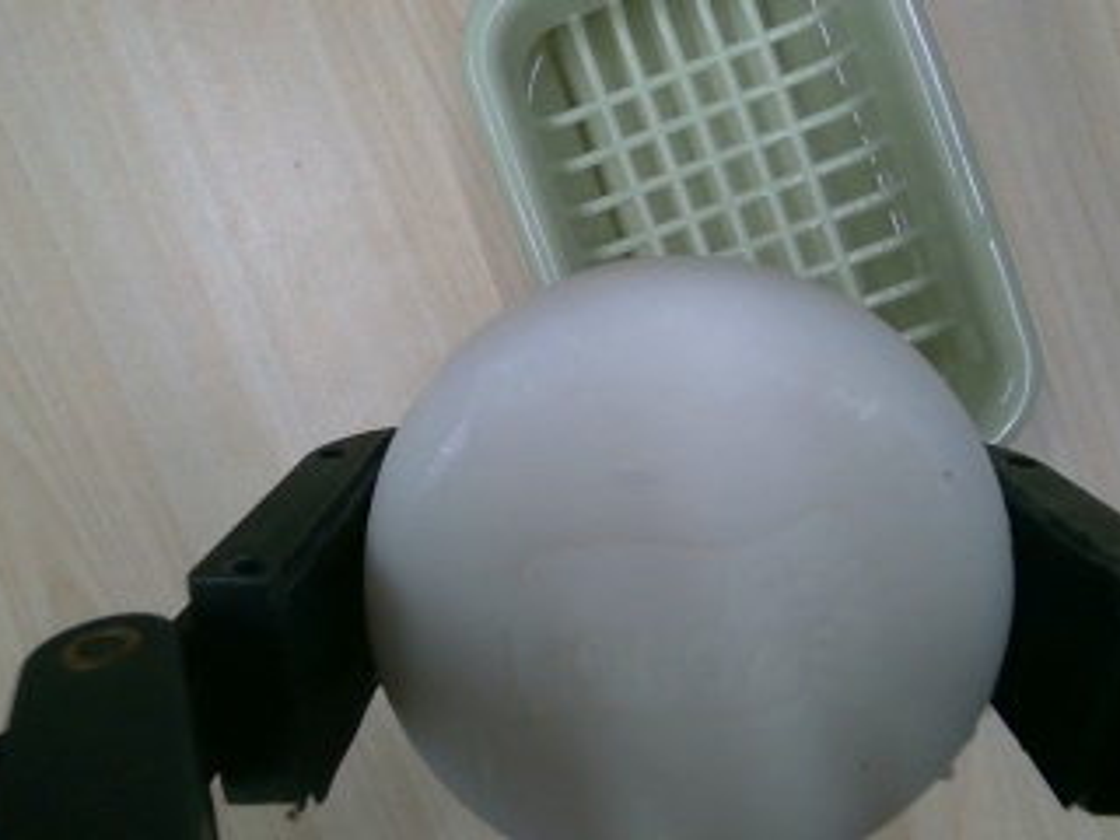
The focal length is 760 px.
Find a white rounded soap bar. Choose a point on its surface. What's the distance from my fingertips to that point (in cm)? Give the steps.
Where the fingertips would meet: pixel (646, 464), depth: about 11.2 cm
White rounded soap bar: pixel (687, 537), depth: about 6.5 cm
Forward = object depth - fingertip depth = 6.5 - 11.2 = -4.7 cm
Right of the fingertips: about 0.0 cm
Down from the fingertips: about 0.4 cm
Straight-line distance = sqrt(forward^2 + right^2 + down^2) = sqrt((-4.7)^2 + 0.0^2 + 0.4^2) = 4.7 cm
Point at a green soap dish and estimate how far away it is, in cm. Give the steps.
Location: (715, 127)
Opposite edges: (516, 220), (995, 220)
Apparent size = 995 - 516 = 479 px
Actual size: about 9.0 cm
Distance from the camera = focal length * actual size / apparent size = 760 * 9.0 / 479 = 14.3 cm
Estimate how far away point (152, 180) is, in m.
0.185
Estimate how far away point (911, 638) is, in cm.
6.8
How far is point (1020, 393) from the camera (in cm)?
14.2
